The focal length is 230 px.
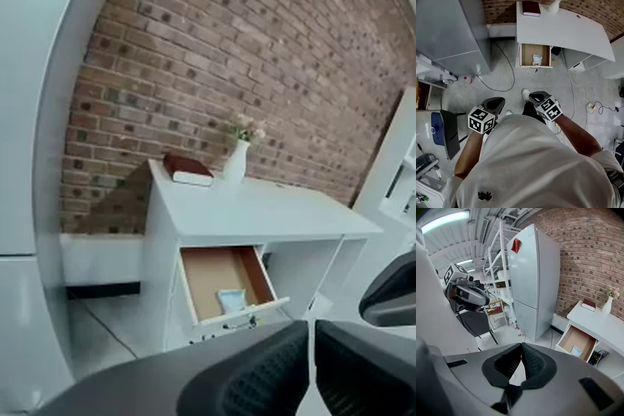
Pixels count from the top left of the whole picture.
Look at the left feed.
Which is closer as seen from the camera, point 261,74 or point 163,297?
point 163,297

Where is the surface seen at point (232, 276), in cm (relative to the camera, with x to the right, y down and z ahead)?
(8.6, 26.9, 89.5)

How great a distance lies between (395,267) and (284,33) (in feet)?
4.406

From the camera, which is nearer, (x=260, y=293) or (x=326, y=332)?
(x=326, y=332)

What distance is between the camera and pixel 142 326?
1.232 metres

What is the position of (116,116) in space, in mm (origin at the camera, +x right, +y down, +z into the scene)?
(-414, -382, 1027)

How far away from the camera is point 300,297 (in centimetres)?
133.0

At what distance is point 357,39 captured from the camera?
3.768 ft

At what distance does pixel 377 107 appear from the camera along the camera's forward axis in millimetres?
1519

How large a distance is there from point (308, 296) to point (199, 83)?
4.402 ft

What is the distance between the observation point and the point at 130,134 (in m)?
1.085

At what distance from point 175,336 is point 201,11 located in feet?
4.523

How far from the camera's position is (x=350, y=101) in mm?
1396

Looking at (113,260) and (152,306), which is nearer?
(152,306)

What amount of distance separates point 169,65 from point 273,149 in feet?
2.498

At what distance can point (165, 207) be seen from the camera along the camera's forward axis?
2.605 feet

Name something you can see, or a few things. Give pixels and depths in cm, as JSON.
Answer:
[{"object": "drawer", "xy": [210, 273], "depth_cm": 87.4}]

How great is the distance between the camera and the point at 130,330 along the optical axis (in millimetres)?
1191
